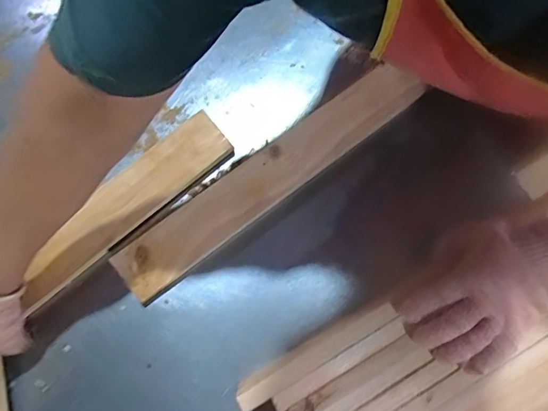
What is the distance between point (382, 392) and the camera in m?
0.430

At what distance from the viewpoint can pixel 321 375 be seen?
43.4 centimetres

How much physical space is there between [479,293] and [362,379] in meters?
0.149

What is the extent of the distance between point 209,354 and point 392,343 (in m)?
0.220

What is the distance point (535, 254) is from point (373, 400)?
0.219m

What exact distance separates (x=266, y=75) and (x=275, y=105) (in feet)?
0.159

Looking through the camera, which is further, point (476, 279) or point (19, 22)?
point (19, 22)

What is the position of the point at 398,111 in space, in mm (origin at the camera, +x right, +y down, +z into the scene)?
(170, -129, 568)

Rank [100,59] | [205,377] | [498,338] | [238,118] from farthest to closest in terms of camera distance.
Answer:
[238,118]
[205,377]
[498,338]
[100,59]

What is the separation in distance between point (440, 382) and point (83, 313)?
1.405 feet

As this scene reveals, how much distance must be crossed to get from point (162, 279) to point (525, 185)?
1.596ft

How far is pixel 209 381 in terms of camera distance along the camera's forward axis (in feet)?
1.641

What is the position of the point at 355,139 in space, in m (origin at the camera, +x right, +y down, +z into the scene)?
(0.109, -0.088, 0.554)

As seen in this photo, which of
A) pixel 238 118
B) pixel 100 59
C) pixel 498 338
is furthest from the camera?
pixel 238 118

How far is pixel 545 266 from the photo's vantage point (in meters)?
0.406

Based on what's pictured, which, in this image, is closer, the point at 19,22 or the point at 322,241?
the point at 322,241

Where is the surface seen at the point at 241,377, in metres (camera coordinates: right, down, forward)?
(-0.039, 0.207, 0.499)

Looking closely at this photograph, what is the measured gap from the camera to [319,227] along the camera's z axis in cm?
54.7

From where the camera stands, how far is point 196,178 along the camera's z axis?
553 millimetres

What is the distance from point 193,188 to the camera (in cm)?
55.7

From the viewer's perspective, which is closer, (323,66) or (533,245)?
(533,245)

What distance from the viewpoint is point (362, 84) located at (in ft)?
1.847

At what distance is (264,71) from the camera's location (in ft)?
1.992
